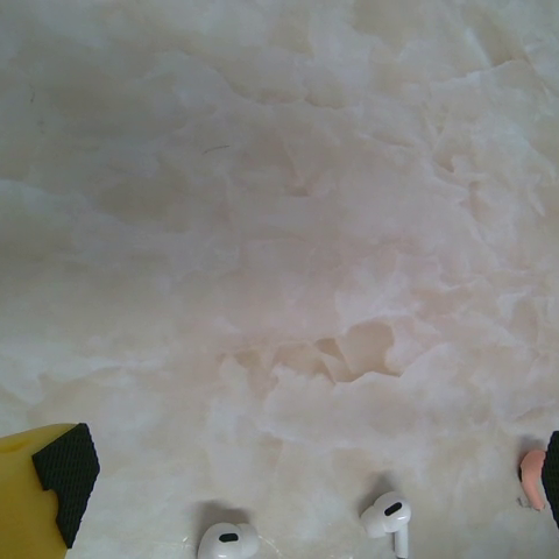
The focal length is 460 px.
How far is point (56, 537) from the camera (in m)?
0.087
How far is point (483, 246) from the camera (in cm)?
24.7
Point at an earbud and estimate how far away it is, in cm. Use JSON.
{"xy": [389, 515], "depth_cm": 19.7}
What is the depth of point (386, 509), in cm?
19.8
